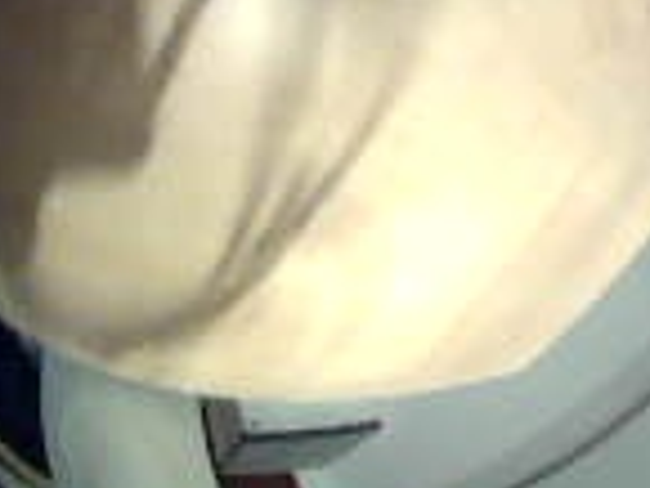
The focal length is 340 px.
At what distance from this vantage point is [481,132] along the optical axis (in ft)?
0.301

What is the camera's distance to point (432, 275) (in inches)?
5.58

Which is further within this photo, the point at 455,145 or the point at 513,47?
the point at 455,145

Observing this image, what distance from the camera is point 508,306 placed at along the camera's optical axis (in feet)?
0.642

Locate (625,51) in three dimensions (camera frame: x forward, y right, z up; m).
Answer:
(0.077, 0.111, 0.065)

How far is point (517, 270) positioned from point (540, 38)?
0.421 ft

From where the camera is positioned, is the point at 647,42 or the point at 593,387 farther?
the point at 593,387

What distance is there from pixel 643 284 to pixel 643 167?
0.621 meters

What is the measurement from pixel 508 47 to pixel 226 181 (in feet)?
0.277

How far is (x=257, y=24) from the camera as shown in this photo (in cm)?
6.1

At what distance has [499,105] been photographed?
0.085 meters

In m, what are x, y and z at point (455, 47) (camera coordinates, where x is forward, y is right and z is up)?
(0.069, 0.030, 0.048)

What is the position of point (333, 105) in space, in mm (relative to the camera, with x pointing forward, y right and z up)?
(78, 1, 32)

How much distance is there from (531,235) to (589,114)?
66 millimetres

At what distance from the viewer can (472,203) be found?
0.116m

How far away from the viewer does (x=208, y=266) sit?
0.110 metres

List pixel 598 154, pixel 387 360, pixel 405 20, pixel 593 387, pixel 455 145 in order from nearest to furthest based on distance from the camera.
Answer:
1. pixel 405 20
2. pixel 455 145
3. pixel 598 154
4. pixel 387 360
5. pixel 593 387

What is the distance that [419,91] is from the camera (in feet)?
0.256

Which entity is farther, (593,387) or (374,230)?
(593,387)

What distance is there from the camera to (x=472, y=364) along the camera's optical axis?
25.3 cm

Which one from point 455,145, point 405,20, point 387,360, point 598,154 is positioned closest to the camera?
point 405,20

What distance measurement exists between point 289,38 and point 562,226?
16.0 centimetres

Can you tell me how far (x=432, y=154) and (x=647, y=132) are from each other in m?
0.139
